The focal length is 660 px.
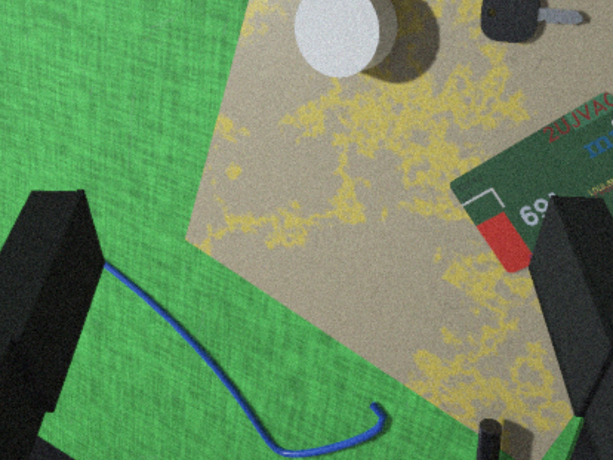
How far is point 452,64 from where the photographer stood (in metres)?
0.30

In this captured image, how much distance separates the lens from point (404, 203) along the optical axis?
1.118 feet

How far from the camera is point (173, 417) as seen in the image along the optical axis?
504mm

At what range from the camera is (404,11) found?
0.30 metres

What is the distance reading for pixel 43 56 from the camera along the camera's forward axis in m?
0.44

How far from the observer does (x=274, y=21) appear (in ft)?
1.11

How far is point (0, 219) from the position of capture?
52.6 cm

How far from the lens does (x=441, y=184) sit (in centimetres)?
32.6
